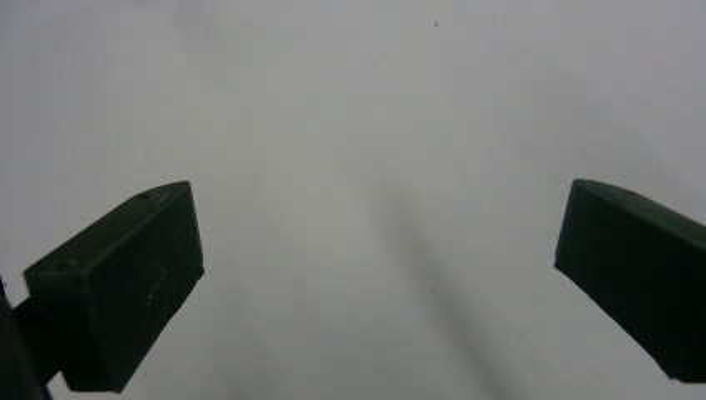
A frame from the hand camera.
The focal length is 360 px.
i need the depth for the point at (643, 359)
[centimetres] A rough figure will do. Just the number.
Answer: 15
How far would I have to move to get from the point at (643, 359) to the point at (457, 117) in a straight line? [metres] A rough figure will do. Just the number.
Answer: 0.13
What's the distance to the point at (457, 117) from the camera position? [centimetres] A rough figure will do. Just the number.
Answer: 19
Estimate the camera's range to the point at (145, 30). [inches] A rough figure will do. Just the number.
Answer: 9
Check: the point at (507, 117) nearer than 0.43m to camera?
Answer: Yep.
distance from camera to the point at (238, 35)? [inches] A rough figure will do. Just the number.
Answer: 9
